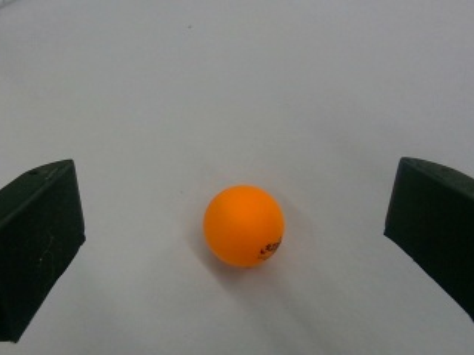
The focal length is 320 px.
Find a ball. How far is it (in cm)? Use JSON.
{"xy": [242, 225], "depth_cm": 14.6}
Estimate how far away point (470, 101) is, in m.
0.216
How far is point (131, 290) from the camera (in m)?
0.169
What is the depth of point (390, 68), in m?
0.234
